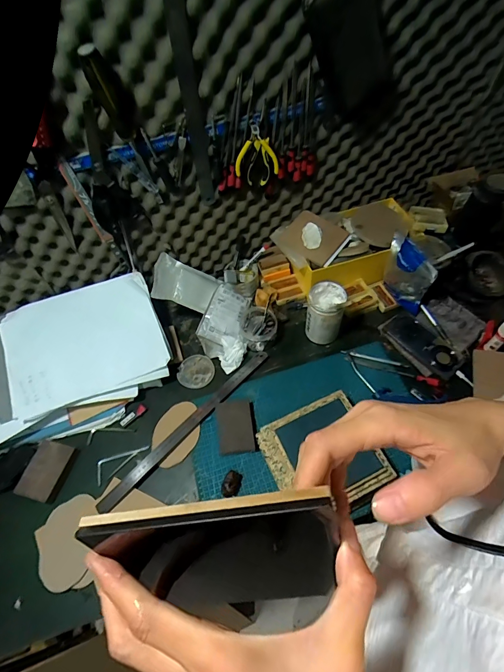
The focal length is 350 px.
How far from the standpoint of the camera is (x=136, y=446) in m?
0.701

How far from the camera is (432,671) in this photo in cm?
20.5

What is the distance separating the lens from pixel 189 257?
809 millimetres

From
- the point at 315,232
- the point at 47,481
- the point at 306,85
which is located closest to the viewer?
the point at 306,85

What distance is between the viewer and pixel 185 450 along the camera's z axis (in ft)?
2.221

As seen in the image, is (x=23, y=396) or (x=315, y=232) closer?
(x=23, y=396)

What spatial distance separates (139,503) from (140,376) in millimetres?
235

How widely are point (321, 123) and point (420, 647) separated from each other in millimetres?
723

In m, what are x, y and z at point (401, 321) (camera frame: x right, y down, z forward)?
(0.340, -0.034, 0.788)

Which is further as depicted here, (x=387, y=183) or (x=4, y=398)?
(x=387, y=183)

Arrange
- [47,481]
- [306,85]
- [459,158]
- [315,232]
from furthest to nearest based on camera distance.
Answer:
1. [459,158]
2. [315,232]
3. [47,481]
4. [306,85]

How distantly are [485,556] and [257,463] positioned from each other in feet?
1.548

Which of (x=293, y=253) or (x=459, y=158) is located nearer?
(x=293, y=253)

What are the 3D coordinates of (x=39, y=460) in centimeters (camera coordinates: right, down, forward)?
(-40.0, 23.4, 67.3)

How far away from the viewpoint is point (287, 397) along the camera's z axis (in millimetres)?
729

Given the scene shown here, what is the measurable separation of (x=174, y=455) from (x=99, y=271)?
42.3 centimetres

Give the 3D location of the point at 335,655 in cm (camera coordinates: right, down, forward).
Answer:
(3.9, 14.9, 16.6)

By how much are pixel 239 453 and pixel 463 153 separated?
2.975ft

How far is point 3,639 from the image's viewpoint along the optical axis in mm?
577

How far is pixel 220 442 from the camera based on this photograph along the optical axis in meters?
0.670

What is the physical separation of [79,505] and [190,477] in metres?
0.198

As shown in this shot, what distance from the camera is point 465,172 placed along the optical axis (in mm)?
875

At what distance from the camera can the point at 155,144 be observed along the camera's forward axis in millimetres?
573
